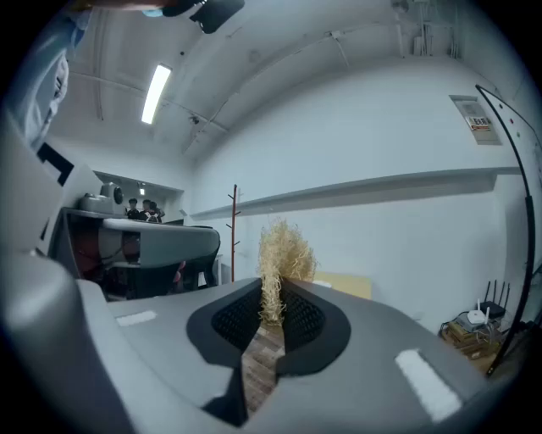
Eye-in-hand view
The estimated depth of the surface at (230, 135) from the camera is 211.1 cm.
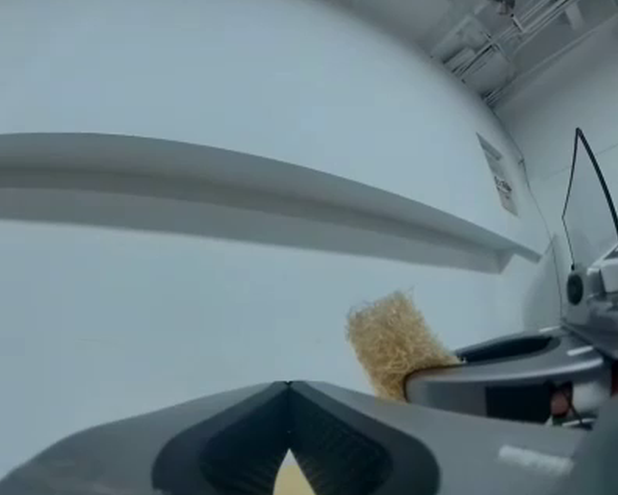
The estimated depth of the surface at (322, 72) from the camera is 65.9 cm.
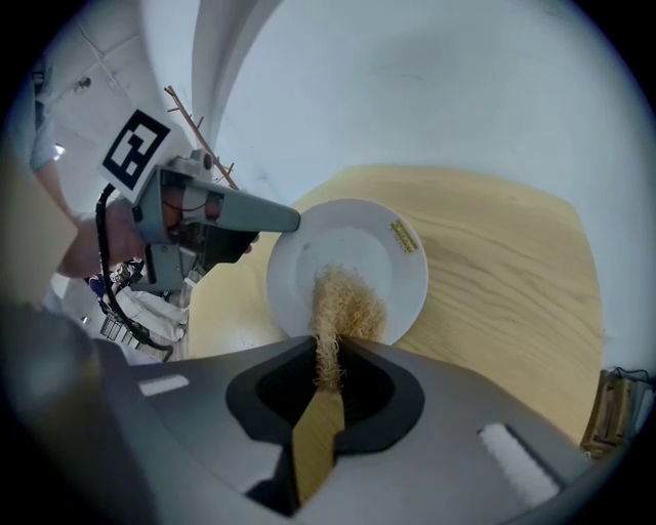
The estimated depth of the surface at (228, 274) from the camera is 28.1 cm.
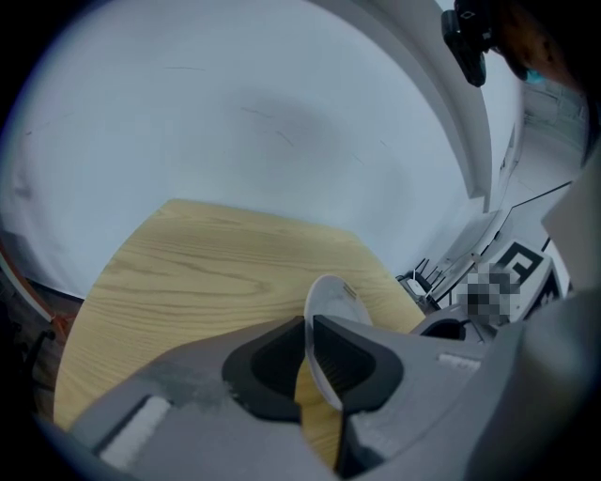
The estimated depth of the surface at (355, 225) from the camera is 51.3 cm.
